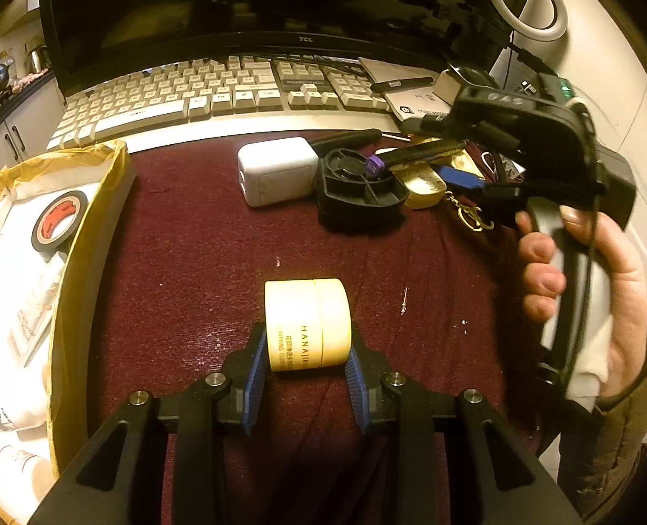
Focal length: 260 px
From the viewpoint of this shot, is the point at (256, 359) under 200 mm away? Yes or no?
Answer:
yes
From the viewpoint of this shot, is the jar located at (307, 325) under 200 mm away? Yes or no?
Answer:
yes
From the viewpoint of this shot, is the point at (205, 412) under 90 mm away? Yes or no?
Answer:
yes
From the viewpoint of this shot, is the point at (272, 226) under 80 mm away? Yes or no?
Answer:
no
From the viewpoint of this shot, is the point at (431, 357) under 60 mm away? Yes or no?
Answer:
no
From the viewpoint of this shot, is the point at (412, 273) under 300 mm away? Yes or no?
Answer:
yes
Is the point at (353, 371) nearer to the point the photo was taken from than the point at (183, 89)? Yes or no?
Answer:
yes
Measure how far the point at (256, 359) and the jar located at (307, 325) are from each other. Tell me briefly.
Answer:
Approximately 25 mm.
